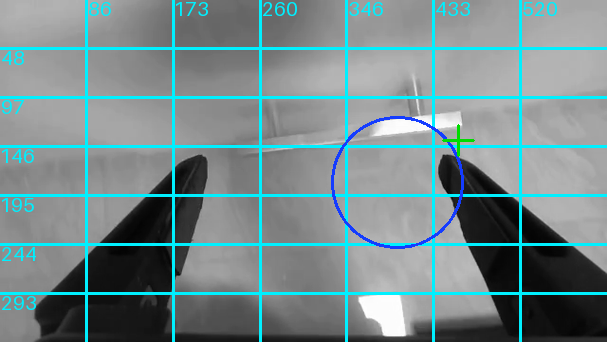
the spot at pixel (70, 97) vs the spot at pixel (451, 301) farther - the spot at pixel (451, 301)
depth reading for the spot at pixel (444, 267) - 66 centimeters
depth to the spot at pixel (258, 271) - 69 centimeters
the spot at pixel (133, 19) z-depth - 20 centimeters
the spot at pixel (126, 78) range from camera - 28 centimeters
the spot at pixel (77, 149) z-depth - 51 centimeters
